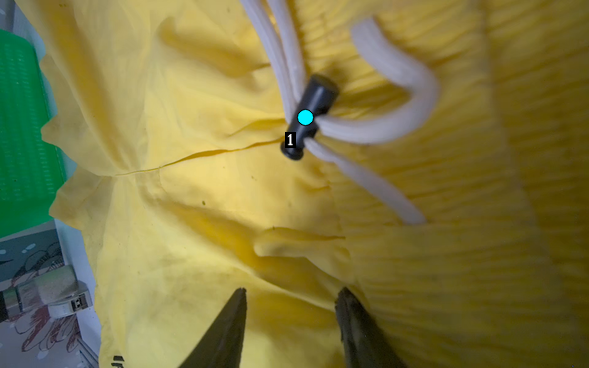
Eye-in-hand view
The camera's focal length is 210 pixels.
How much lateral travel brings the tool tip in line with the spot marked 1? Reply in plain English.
0.5 cm to the right to line up with the spot marked 1.

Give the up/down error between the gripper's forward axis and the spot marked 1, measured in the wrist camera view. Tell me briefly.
Shift 7.4 cm up to line up.

